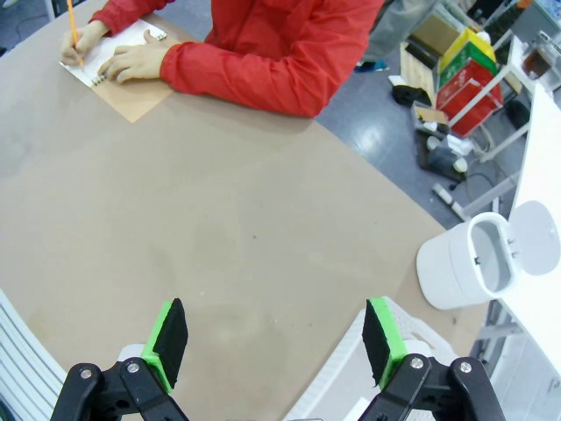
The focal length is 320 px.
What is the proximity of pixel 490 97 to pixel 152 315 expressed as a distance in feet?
7.124

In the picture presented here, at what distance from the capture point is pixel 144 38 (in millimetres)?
542

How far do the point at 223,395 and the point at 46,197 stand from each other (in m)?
0.407

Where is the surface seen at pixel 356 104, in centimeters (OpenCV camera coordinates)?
(47.0, -70.8, 185.9)

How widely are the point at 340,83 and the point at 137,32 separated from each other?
0.459 meters

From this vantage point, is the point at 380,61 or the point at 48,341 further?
the point at 380,61

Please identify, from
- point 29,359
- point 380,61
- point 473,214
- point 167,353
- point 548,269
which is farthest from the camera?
point 380,61

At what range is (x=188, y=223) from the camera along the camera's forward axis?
0.457m

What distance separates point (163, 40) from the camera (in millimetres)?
571

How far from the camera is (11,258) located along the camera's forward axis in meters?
0.365

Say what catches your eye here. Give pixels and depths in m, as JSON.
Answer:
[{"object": "white round bin", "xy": [451, 267], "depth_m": 0.426}, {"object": "red crate", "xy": [470, 83], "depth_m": 1.674}]

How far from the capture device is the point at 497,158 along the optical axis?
2085 mm

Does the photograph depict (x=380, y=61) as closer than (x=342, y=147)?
No

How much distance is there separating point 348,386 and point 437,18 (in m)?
2.774

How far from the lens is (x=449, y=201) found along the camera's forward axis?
1737mm

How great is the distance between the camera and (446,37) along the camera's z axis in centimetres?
212.7

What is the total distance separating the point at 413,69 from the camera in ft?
7.116

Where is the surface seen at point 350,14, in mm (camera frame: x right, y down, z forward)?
(117, -346, 453)
